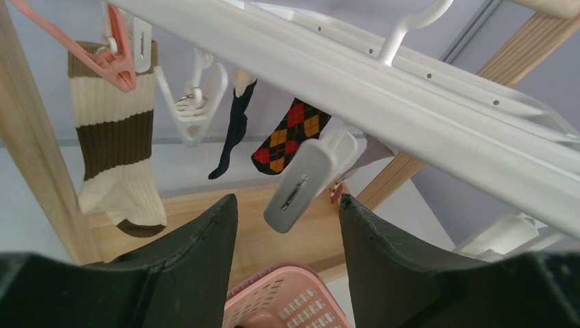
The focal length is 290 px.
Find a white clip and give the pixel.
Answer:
(304, 182)

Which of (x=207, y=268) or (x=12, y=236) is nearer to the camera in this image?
(x=207, y=268)

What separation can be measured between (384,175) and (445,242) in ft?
1.275

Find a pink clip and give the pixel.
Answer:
(113, 62)

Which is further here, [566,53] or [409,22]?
[566,53]

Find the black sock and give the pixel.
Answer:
(232,133)

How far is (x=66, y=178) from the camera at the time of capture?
264 millimetres

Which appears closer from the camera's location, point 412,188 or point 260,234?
point 260,234

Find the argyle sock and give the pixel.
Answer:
(291,133)

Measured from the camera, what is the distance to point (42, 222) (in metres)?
0.518

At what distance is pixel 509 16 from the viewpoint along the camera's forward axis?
730 mm

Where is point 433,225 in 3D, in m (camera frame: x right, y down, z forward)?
(0.415, 0.176, 0.855)

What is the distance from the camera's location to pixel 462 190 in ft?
2.830

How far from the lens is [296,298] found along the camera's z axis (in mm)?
476

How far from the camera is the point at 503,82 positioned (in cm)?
39.7

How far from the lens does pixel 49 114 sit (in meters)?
0.577

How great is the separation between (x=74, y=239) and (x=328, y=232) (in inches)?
20.52

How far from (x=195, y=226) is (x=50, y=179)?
0.190 m

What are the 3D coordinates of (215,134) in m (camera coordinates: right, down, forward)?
(-0.203, -0.082, 0.781)

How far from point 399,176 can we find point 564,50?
18.92 inches

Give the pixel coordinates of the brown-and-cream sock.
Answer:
[113,137]

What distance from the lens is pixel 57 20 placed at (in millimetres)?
461
